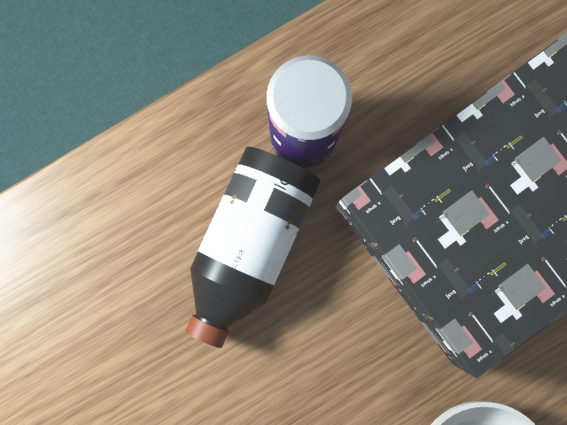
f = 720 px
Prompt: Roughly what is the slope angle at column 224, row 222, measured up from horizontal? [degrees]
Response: 40 degrees

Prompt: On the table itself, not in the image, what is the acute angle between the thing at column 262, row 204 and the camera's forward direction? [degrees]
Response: 25 degrees

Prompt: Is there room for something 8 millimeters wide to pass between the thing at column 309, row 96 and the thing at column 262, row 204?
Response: no

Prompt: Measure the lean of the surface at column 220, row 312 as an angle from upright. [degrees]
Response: 56 degrees

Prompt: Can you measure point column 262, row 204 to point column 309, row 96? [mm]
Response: 99 millimeters

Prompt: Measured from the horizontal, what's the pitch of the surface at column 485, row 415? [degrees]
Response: 38 degrees

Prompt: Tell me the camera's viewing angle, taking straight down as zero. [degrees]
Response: 4 degrees

